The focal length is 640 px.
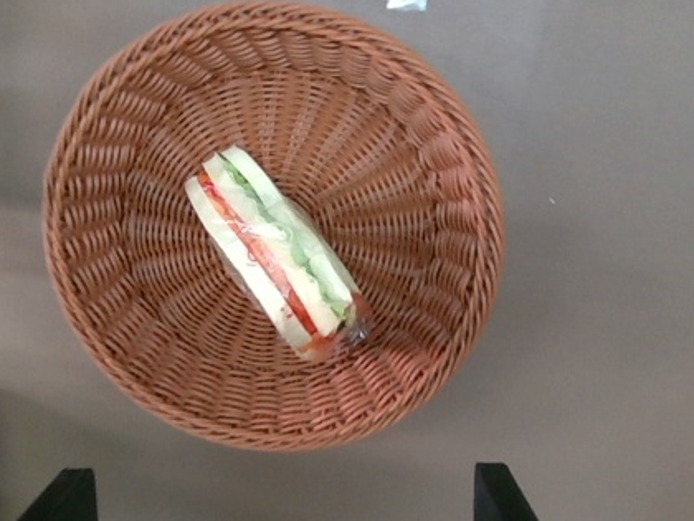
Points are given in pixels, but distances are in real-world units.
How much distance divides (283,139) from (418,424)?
0.789 ft

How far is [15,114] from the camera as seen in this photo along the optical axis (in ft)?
1.45

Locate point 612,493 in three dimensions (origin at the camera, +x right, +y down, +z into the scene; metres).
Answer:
(0.208, 0.182, 0.512)

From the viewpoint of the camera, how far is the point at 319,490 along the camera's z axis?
51.7cm

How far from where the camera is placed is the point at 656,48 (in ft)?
1.40

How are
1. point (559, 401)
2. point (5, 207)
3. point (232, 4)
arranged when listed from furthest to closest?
point (559, 401), point (5, 207), point (232, 4)

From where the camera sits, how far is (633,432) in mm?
499

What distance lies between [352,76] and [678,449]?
374mm

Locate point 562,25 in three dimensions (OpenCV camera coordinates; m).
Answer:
(0.143, -0.156, 0.423)

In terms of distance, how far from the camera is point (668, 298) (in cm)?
47.0

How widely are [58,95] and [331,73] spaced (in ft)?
0.63

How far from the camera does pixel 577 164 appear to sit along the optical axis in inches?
17.58

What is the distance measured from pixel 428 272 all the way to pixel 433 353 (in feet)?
0.19

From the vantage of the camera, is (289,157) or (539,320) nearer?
(289,157)

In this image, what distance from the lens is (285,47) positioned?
39.7 cm

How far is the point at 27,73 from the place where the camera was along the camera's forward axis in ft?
1.43

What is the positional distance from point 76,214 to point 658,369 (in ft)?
1.41

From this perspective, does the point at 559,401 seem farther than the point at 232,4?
Yes

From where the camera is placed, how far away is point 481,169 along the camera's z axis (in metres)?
0.39

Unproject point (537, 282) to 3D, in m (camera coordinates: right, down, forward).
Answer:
(0.138, 0.015, 0.469)

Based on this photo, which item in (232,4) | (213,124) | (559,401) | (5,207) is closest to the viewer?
(232,4)

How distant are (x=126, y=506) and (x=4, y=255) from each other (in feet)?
0.74

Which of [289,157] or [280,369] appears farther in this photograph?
[280,369]
